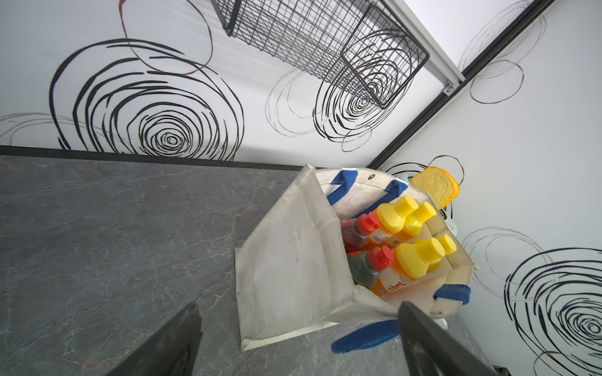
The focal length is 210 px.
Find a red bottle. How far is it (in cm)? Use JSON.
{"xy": [356, 229], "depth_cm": 33.9}
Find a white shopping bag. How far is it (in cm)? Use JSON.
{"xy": [298, 293], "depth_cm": 23.8}
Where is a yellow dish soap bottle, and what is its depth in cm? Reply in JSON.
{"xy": [414, 256], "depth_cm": 31.9}
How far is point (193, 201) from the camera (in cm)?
41.2
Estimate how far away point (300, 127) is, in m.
0.58
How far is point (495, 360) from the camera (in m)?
0.64
